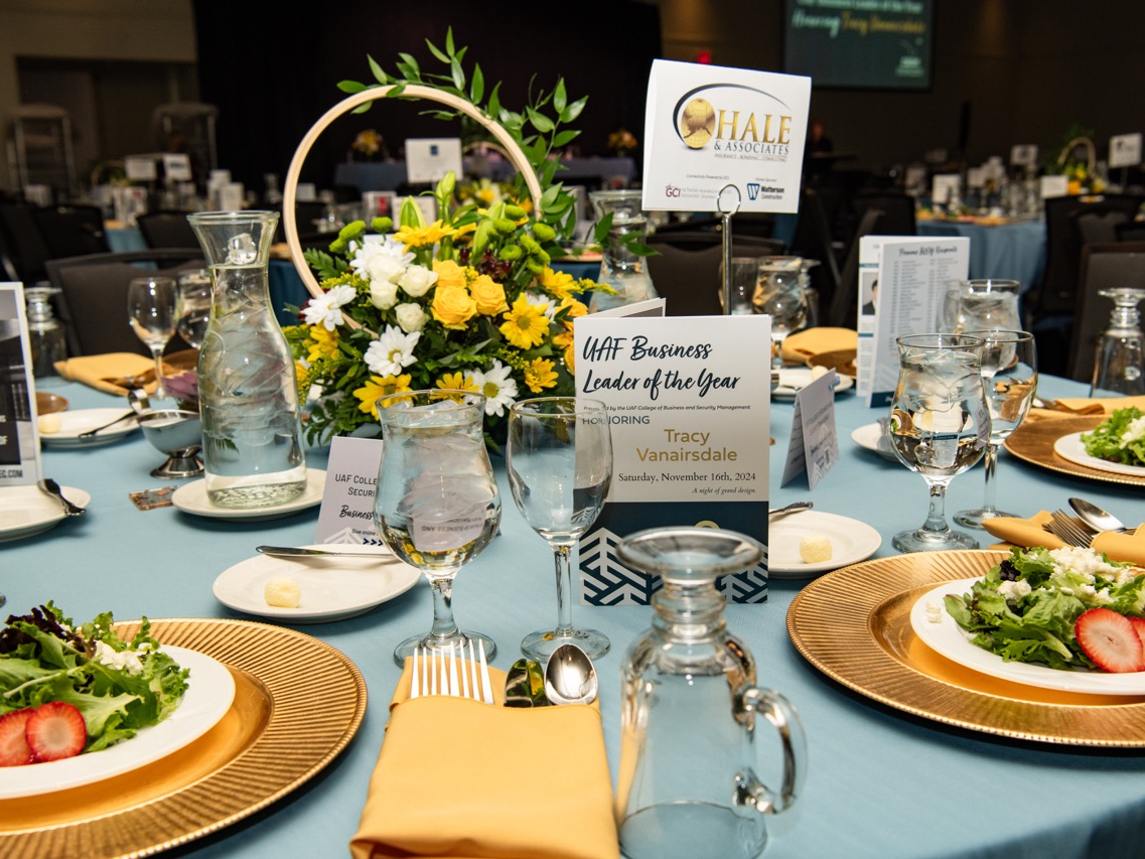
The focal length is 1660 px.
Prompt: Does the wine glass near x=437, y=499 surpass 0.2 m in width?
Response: No

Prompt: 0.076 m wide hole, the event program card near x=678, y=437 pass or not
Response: No

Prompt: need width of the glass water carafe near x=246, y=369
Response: 0.09 m or so.

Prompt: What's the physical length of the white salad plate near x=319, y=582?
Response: Estimated 0.16 m.

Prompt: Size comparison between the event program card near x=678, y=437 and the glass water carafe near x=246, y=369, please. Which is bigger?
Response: It'd be the glass water carafe.

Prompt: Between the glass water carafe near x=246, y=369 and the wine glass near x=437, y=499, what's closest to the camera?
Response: The wine glass, it seems.

